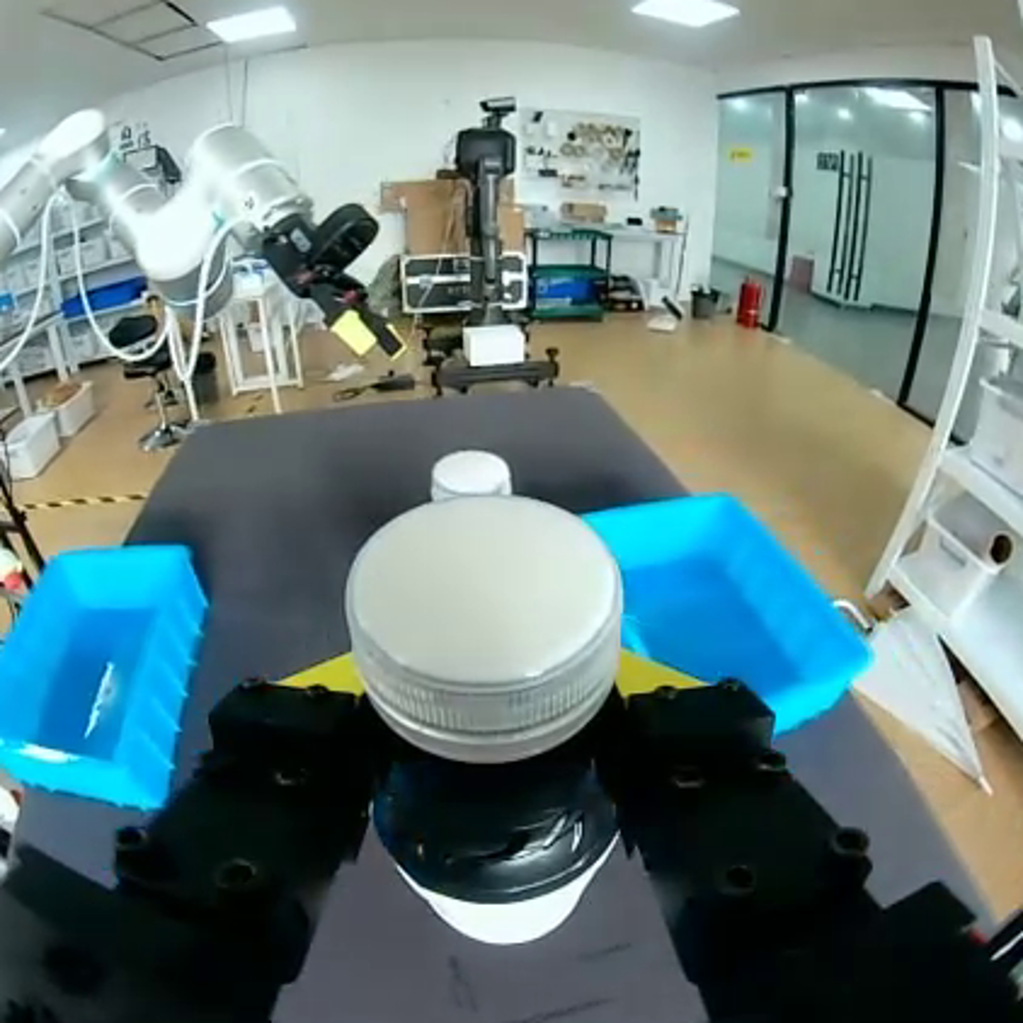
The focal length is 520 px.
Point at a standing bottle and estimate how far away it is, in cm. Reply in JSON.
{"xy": [473, 473], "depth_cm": 25.5}
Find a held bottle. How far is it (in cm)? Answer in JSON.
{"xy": [488, 626], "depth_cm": 7.1}
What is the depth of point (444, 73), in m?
3.29
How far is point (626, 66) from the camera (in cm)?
350.2
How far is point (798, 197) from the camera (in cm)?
330.2
